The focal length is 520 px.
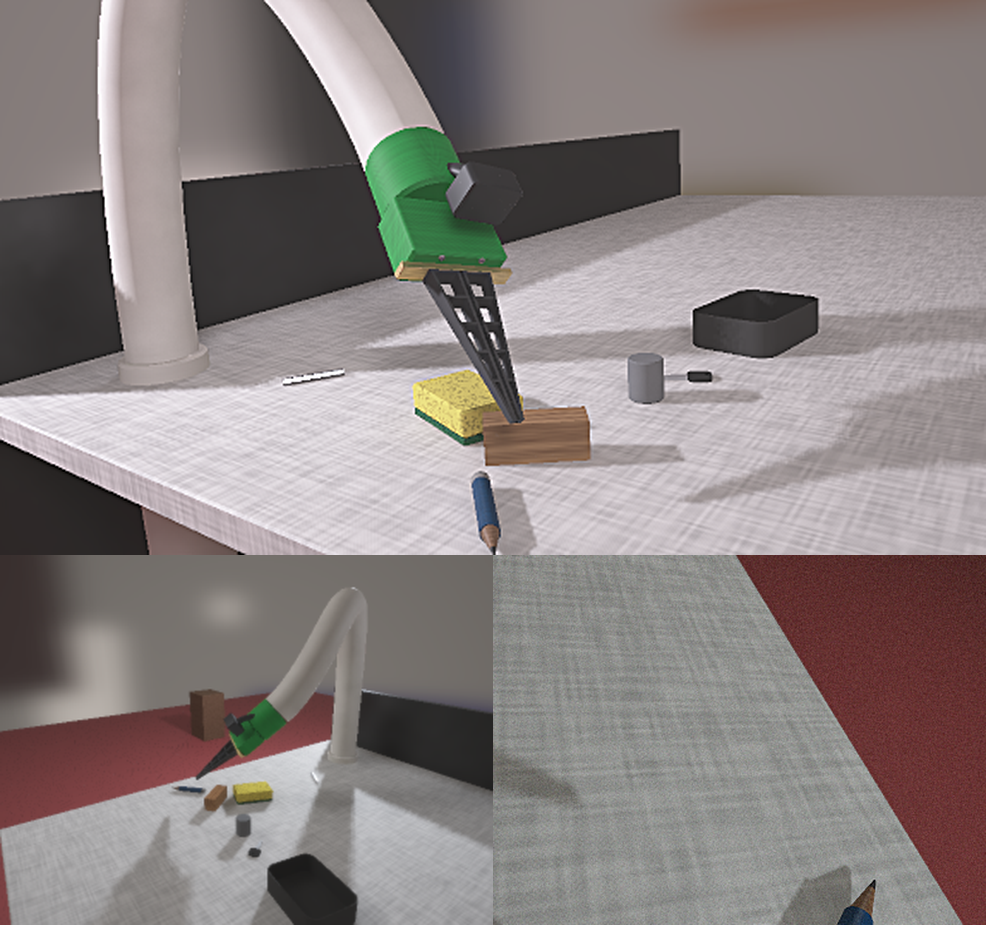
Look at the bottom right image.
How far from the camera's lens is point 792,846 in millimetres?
232

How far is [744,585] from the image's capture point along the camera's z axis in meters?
0.419

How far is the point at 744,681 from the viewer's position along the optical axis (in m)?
0.320

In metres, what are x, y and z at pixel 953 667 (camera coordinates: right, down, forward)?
(0.998, -0.335, 2.376)

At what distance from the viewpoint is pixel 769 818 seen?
0.241 m

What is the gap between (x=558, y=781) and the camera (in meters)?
0.228

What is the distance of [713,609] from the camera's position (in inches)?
14.83

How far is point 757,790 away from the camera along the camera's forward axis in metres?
0.253

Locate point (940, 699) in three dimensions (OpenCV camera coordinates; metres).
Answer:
(0.836, -0.169, 2.128)

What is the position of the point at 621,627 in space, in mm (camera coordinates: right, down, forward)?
(-73, -70, 330)

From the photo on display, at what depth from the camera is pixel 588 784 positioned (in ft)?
0.756

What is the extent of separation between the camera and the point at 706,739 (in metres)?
0.271
